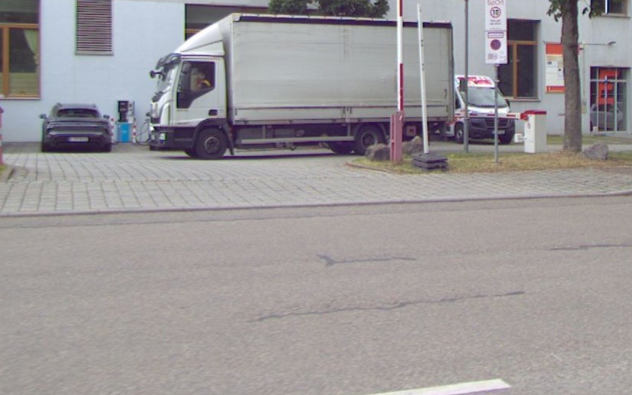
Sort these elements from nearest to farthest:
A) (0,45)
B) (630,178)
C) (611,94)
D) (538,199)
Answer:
(538,199) → (630,178) → (0,45) → (611,94)

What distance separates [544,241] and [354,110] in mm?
12583

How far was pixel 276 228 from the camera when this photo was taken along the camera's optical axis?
7.92 meters

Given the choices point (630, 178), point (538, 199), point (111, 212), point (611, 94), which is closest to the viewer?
point (111, 212)

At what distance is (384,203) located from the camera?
9.78 m

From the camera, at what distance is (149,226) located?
7.91 meters

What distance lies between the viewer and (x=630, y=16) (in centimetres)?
3459

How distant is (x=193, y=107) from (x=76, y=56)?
10457 millimetres

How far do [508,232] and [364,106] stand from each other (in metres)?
12.1

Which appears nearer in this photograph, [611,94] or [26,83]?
[26,83]

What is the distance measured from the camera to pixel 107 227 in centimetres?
795

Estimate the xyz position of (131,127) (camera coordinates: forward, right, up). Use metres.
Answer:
(27.26, -6.56, 2.44)

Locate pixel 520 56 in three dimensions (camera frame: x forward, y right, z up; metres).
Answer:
(36.53, 10.00, 6.60)

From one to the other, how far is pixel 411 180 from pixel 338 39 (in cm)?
856

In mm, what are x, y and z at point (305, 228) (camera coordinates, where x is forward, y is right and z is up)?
(7818, -95, -293)

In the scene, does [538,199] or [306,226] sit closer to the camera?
[306,226]

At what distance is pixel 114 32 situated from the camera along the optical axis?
1070 inches

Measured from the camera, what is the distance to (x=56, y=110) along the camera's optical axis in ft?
71.5

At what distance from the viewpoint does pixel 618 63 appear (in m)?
35.5

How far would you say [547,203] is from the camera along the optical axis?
9.90m

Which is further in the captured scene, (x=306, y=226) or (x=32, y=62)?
(x=32, y=62)

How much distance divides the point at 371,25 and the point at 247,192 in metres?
10.6

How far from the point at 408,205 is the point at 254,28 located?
10.1 m
